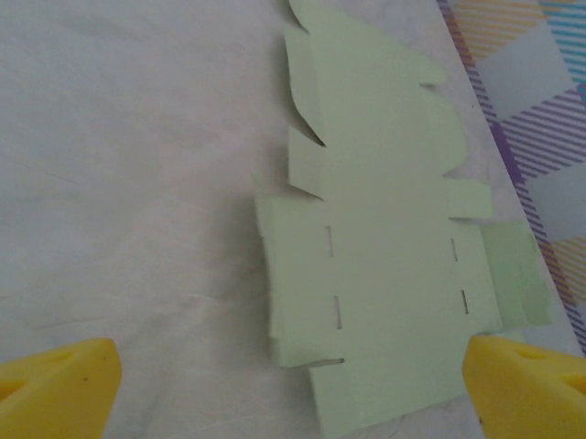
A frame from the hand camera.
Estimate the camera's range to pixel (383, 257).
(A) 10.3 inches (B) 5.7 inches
A
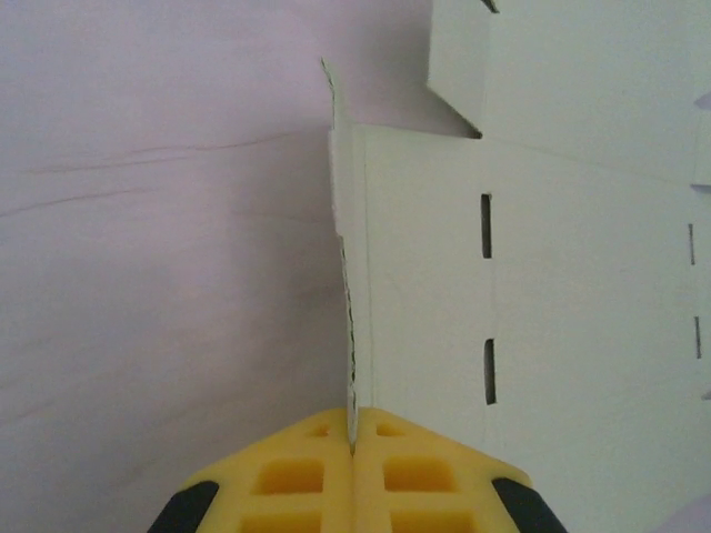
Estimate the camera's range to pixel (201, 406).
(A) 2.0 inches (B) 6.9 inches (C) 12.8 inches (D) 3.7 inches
D
